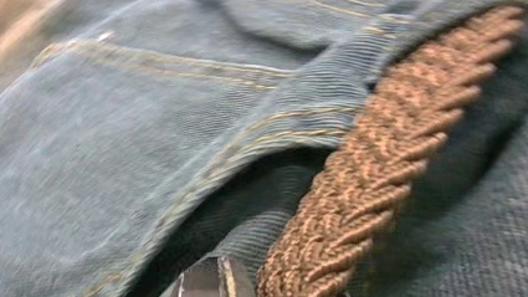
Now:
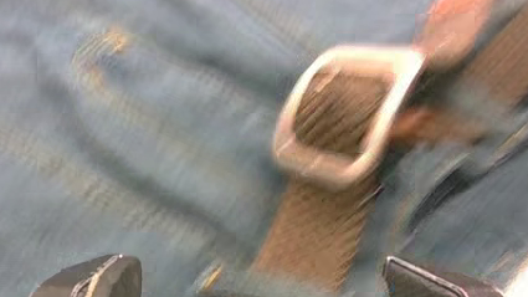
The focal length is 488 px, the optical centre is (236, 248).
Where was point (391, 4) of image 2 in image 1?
out of view
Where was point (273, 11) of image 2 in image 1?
out of view
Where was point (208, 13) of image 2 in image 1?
out of view
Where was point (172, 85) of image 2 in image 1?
out of view
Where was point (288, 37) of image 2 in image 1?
out of view
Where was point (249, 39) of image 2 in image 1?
out of view
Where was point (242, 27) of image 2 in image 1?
out of view
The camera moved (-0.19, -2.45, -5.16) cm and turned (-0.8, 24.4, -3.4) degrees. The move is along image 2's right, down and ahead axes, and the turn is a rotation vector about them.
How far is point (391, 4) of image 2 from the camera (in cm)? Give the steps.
In image 1: out of view, so can't triangulate
Depth by eye ~ 26.3 cm
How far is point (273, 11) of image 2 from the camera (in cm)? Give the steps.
In image 1: out of view, so can't triangulate
Depth by eye ~ 25.4 cm
